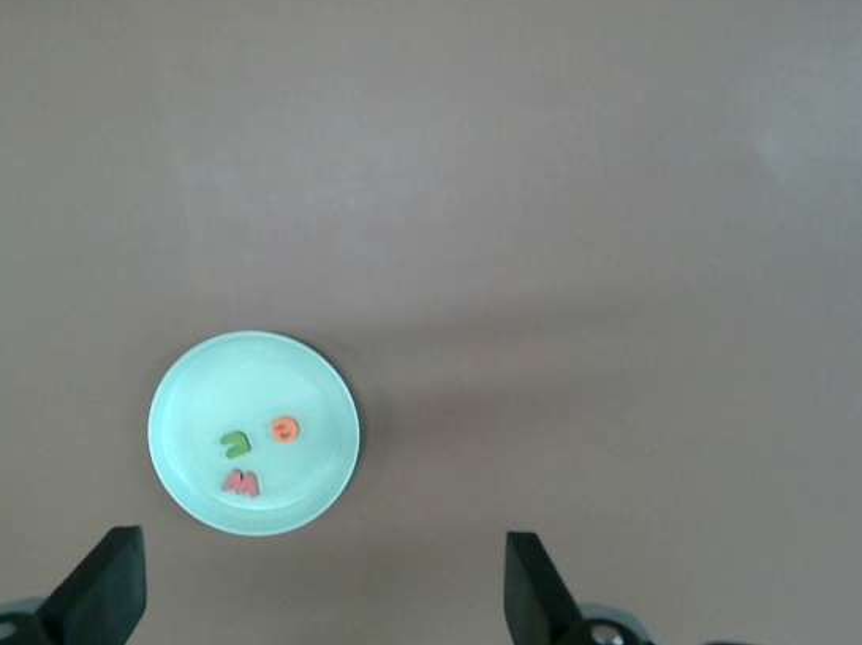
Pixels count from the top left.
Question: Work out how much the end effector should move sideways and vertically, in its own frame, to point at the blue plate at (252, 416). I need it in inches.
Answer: 3.9 left, 3.3 down

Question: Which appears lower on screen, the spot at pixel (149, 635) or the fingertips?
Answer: the spot at pixel (149, 635)

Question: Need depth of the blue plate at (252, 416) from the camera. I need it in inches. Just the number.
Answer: 23.3

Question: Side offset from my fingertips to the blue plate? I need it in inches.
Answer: 3.9 left

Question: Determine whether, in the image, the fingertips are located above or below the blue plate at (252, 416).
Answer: below

